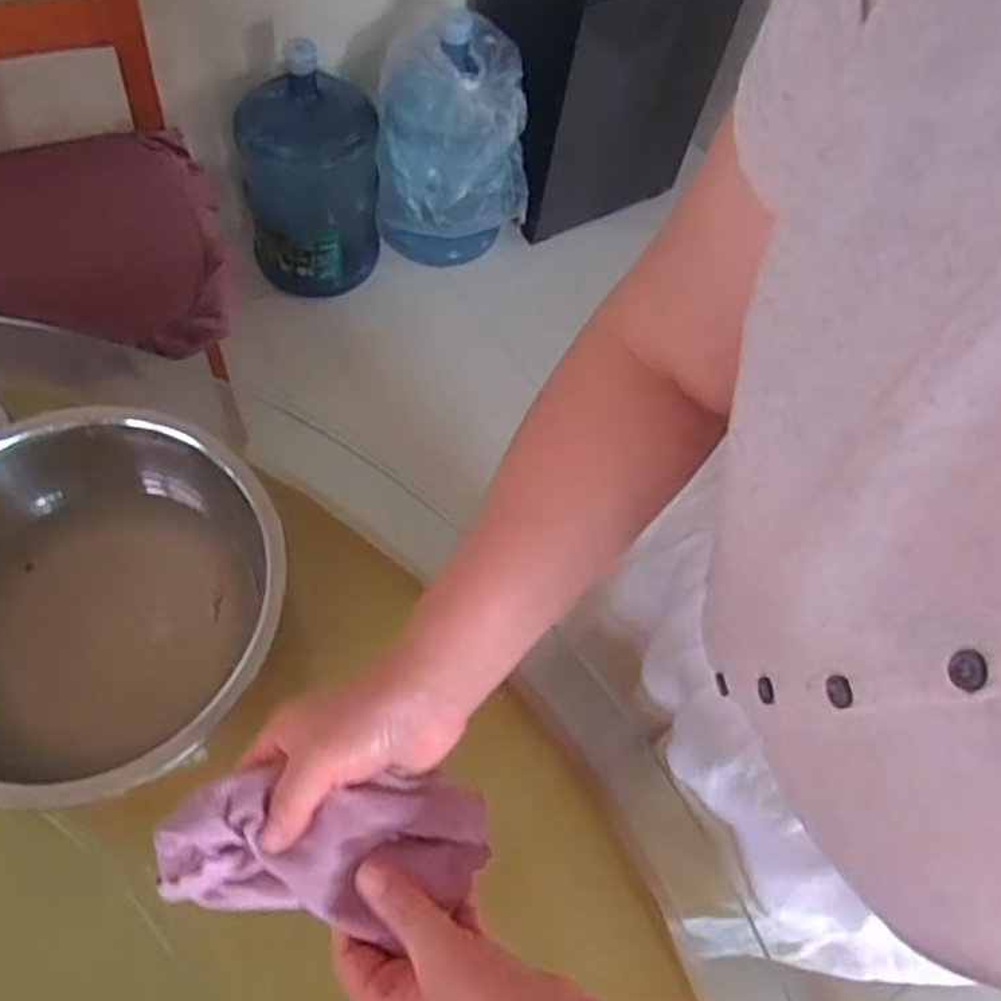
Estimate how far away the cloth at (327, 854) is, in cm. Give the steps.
Edges: (154, 845), (488, 862)
True size ≈ 16.7 cm
Size in the image = √((488 − 154)² + (862 − 845)²) = 334 px
Focal length ≈ 820 px
Depth = focal length × true size ÷ size in the image = 820 × 16.7 ÷ 334 = 41.0 cm
